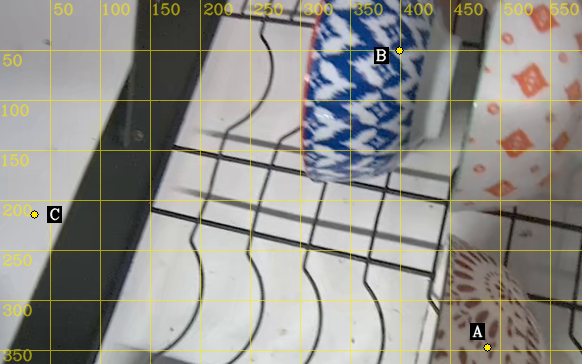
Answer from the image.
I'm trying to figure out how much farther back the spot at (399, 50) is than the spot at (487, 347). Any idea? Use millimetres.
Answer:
44
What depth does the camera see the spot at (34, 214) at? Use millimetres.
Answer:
383
